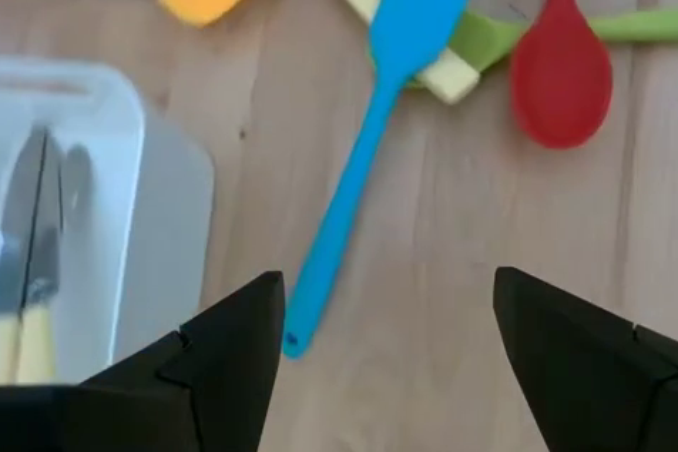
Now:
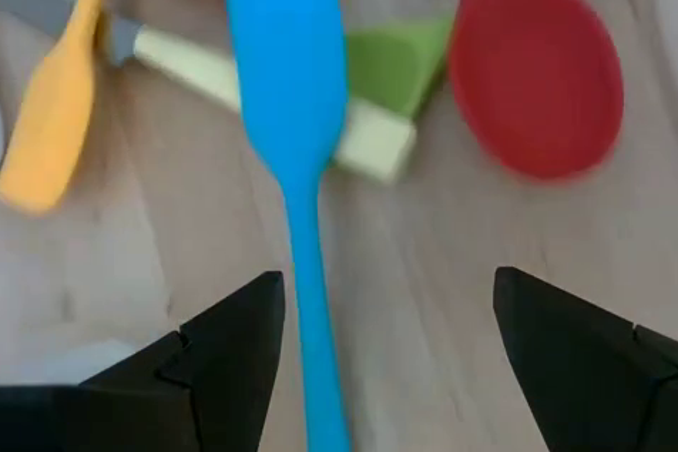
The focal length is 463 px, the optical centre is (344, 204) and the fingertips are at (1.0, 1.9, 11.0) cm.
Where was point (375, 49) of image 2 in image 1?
[473, 24]
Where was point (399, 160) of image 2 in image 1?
[461, 93]
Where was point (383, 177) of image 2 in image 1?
[446, 100]
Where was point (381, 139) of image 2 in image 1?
[455, 76]
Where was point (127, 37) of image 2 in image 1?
out of view
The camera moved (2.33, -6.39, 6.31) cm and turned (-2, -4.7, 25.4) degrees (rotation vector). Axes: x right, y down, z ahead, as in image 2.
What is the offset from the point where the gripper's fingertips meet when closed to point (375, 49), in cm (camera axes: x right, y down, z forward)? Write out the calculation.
In image 1: (473, 24)
Lens distortion: small
Corrected for the turn = (473, 24) rotated by (2, 4.7, -25.4) degrees = (418, -46)
Disparity in y = -46 − 49 = -95 px
Pixels from centre = -46 − 204 = -250 px
Depth = (focal length × move down − pixels from centre × move ahead) ÷ disparity = (463 × (-6.39) − (-250) × 6.31) ÷ (-95) = (-2958.57 − (-1577.5)) ÷ (-95) = -1381.07 ÷ (-95) = 14.5 cm
Right of the camera = (x − centre x) × depth ÷ focal length = (375 − 344) × 14.5 ÷ 463 = 1.0 cm
Down from the camera = (y − centre y) × depth ÷ focal length = (49 − 204) × 14.5 ÷ 463 = -4.9 cm
Offset = (right, down, depth) − fingertips = (1.0, -4.9, 14.5) − (1.0, 1.9, 11.0) = (0.0, -6.8, 3.5) cm
Between the fingers? no
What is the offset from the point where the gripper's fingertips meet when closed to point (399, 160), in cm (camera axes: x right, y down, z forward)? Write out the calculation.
In image 1: (461, 93)
Lens distortion: small
Corrected for the turn = (461, 93) rotated by (2, 4.7, -25.4) degrees = (438, 25)
Disparity in y = 25 − 160 = -135 px
Pixels from centre = 25 − 204 = -179 px
Depth = (focal length × move down − pixels from centre × move ahead) ÷ disparity = (463 × (-6.39) − (-179) × 6.31) ÷ (-135) = (-2958.57 − (-1129.49)) ÷ (-135) = -1829.08 ÷ (-135) = 13.5 cm
Right of the camera = (x − centre x) × depth ÷ focal length = (399 − 344) × 13.5 ÷ 463 = 1.6 cm
Down from the camera = (y − centre y) × depth ÷ focal length = (160 − 204) × 13.5 ÷ 463 = -1.3 cm
Offset = (right, down, depth) − fingertips = (1.6, -1.3, 13.5) − (1.0, 1.9, 11.0) = (0.6, -3.2, 2.5) cm
Between the fingers? no
